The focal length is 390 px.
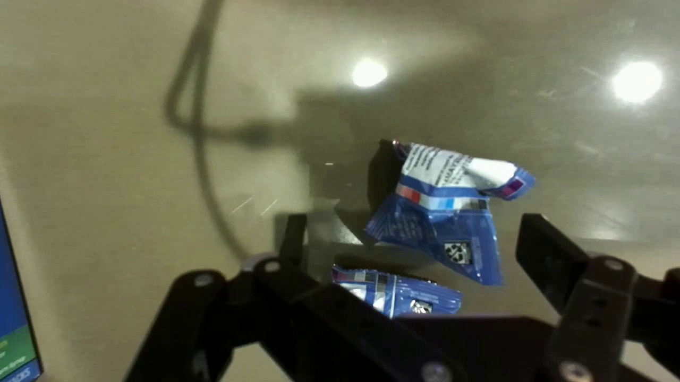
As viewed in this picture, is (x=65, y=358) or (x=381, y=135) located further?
(x=65, y=358)

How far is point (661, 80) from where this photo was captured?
7.54 inches

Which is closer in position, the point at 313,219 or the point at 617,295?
the point at 617,295

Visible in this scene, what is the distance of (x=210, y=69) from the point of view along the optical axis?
209mm

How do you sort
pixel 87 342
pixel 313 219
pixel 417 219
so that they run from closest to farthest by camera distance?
1. pixel 417 219
2. pixel 313 219
3. pixel 87 342

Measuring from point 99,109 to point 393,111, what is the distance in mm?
163

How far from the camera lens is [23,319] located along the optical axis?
24.1 centimetres

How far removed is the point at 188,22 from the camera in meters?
0.206

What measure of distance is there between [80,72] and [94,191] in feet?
0.219

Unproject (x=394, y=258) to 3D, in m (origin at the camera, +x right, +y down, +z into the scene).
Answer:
(0.030, 0.038, 0.221)

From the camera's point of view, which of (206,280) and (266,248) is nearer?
(206,280)

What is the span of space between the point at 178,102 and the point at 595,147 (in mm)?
222

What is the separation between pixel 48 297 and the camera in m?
0.244

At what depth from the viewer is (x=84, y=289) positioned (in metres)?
0.241

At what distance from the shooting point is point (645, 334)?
114 mm

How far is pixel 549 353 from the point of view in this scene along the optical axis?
0.244 ft

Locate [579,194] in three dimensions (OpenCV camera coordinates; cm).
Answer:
(12.6, 0.1, 20.6)

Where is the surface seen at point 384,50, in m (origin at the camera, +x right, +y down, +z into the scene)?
(0.022, -0.073, 0.200)

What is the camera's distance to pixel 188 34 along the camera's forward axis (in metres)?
0.207

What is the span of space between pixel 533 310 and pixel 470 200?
3.43 inches

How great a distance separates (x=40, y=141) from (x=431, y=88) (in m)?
0.222

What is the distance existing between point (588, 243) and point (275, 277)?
0.595ft

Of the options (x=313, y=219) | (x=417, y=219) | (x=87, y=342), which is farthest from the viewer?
(x=87, y=342)
